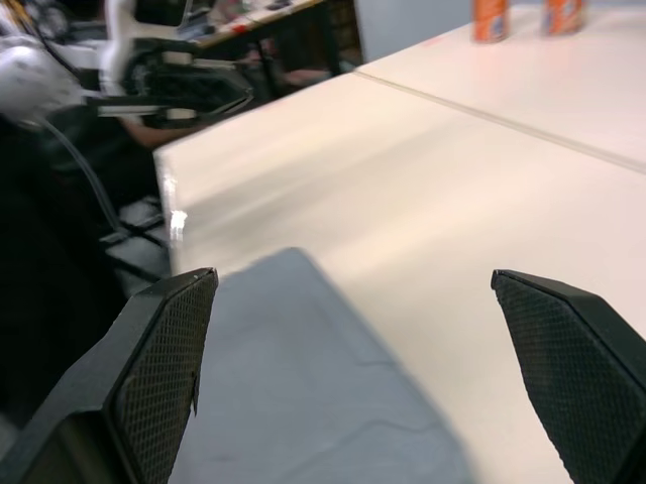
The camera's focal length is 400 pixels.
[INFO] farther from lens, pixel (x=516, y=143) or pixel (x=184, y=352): pixel (x=516, y=143)
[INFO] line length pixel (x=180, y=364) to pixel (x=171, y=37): 29 cm
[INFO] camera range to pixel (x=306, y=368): 25 cm
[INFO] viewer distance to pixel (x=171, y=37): 29 cm
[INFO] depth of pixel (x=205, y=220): 47 cm
